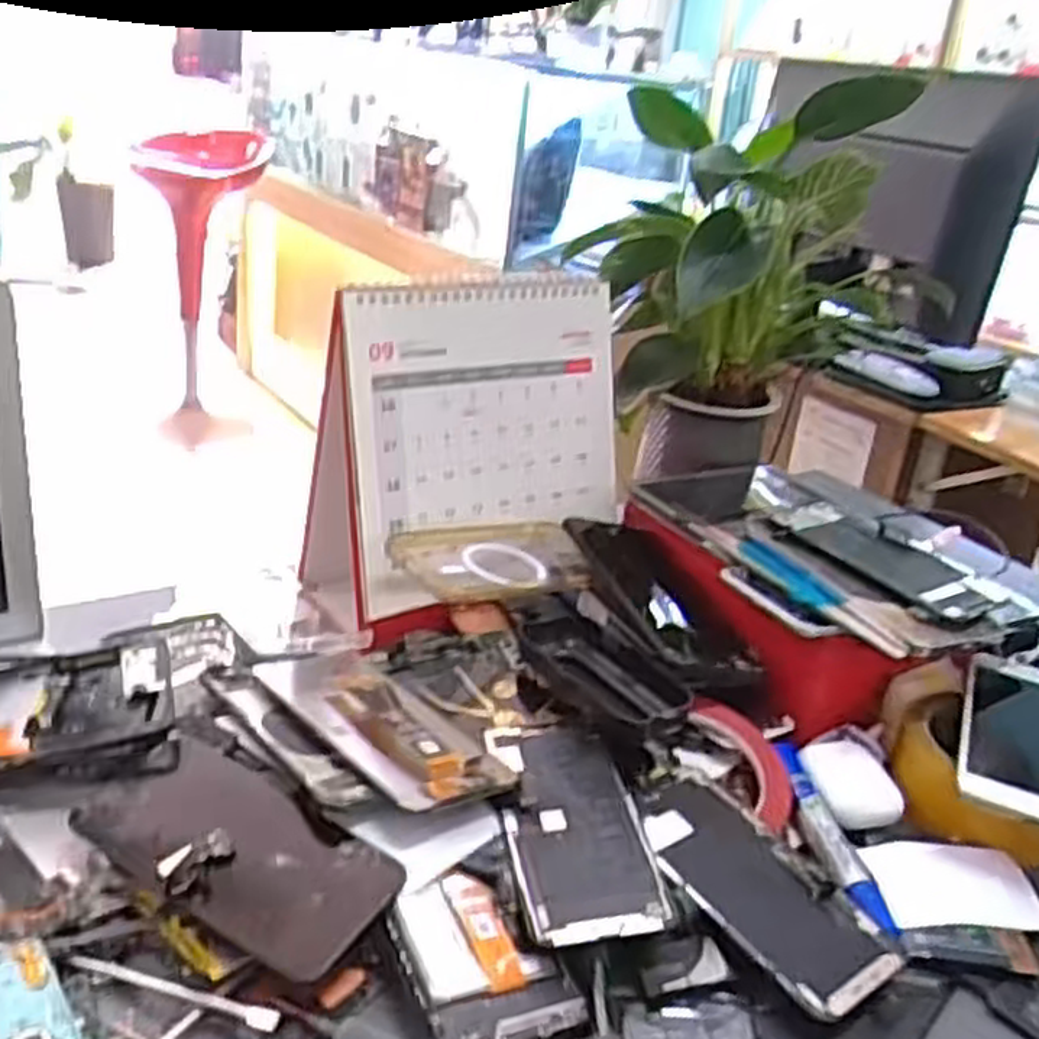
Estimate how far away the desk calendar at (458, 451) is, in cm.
69.9
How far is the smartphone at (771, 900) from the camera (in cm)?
48.7
